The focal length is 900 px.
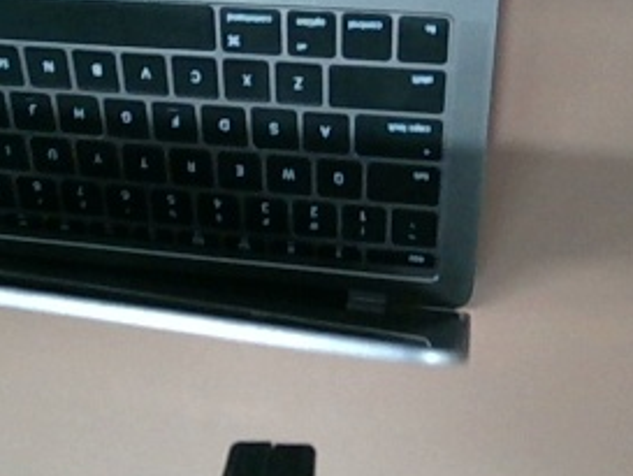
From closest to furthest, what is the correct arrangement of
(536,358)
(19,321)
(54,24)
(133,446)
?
(54,24), (536,358), (19,321), (133,446)

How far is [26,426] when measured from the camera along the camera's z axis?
1.465 feet

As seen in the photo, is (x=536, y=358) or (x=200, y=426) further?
(x=200, y=426)

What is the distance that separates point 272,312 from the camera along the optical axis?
0.354 m

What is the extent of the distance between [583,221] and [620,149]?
0.104ft

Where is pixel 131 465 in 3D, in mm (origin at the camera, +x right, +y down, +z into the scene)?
(-90, 110, 446)

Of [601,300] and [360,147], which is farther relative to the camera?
[601,300]

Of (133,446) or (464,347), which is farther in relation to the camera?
(133,446)

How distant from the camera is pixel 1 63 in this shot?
1.091 feet

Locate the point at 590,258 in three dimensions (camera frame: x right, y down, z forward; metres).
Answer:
(0.103, 0.008, 0.338)

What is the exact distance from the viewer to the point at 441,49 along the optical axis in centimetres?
29.8

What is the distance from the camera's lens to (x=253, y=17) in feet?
0.997

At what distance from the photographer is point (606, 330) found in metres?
0.354

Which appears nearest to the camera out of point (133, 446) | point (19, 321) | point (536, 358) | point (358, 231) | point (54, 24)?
point (54, 24)

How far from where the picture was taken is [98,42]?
32.0 cm

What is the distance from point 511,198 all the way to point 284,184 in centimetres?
8.5

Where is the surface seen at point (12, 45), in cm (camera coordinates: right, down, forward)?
(-11.2, -7.1, 32.7)

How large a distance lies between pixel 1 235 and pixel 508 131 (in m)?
0.212

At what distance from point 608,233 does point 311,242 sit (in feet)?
0.366

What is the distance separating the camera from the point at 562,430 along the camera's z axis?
38.4cm

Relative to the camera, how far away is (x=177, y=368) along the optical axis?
40.7 cm

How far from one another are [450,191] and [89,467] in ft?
0.795

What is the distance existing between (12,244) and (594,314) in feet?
0.781
